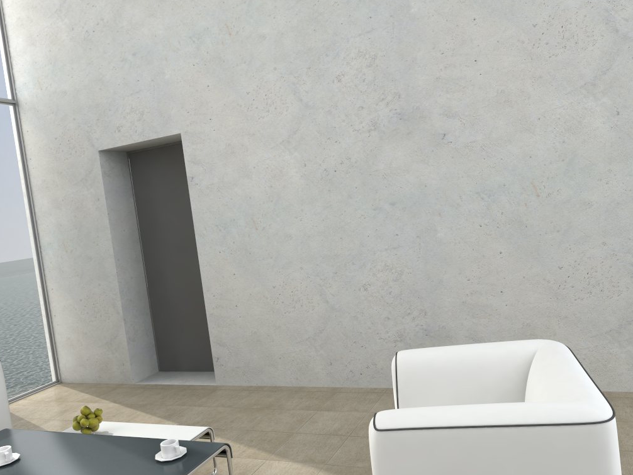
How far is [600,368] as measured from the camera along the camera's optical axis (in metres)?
3.46

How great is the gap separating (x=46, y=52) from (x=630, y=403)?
209 inches

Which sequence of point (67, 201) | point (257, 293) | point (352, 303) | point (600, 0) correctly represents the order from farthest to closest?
point (67, 201) → point (257, 293) → point (352, 303) → point (600, 0)

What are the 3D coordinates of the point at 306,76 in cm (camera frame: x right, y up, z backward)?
(-8, 117, -405)

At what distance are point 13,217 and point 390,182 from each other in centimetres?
353

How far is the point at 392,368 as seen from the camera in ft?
7.73

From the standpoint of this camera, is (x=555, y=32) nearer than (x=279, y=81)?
Yes

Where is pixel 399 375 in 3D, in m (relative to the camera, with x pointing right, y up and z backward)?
(0.34, -0.57, -2.31)

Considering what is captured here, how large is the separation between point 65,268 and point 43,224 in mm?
477

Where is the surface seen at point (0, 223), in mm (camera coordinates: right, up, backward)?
(-2833, 124, -5007)

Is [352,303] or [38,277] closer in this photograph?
[352,303]

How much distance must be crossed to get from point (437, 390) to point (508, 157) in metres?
1.86

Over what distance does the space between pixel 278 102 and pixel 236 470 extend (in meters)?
2.54

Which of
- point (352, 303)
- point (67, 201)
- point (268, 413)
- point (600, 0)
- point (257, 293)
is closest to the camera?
point (600, 0)

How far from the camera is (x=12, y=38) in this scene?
5180 millimetres

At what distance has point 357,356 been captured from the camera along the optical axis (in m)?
4.11

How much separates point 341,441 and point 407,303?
1106 mm

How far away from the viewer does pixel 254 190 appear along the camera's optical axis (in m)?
4.31

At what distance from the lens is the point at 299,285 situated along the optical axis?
424cm

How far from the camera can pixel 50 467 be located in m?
2.42

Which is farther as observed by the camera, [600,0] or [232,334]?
[232,334]

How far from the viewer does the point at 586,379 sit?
5.89 ft

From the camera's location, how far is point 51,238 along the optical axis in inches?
206
